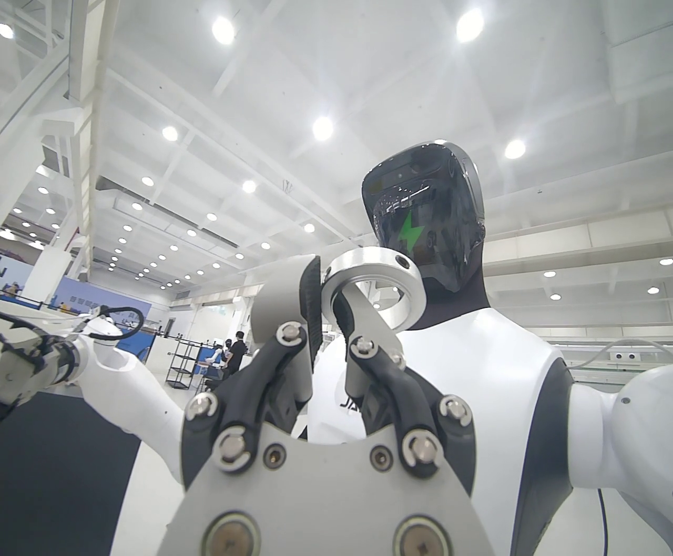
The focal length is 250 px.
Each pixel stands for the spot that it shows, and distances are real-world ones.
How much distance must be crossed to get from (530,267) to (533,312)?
1437mm

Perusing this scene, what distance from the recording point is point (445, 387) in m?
0.220

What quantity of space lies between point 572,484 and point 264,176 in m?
5.385

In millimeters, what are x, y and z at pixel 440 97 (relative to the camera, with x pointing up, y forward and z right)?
(2446, 3218, 1502)

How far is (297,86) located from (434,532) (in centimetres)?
457.0

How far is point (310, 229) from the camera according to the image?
5831 mm

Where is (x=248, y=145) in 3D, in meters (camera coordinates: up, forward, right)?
(2.407, 4.377, -1.404)

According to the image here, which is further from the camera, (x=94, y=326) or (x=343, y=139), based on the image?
(x=343, y=139)

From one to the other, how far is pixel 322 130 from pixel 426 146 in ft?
14.282

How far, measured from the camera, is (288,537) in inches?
1.80

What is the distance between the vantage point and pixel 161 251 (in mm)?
7432

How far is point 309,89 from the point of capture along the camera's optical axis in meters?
3.558

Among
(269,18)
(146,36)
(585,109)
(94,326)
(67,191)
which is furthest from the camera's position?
(67,191)

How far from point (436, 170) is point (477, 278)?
0.525ft

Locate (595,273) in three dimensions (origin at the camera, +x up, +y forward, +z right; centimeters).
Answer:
(13.6, 398.3, 458.5)

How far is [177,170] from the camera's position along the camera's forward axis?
525.9 centimetres

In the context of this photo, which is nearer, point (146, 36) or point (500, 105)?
point (500, 105)

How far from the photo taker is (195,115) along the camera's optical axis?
4.253 m

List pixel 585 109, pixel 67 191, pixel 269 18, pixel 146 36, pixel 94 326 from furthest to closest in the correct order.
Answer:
pixel 67 191 > pixel 146 36 > pixel 269 18 > pixel 585 109 > pixel 94 326

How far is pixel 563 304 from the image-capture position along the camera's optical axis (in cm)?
490.6

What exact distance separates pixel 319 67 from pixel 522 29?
2357 millimetres

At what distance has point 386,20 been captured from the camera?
2675mm

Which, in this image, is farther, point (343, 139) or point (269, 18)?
point (343, 139)
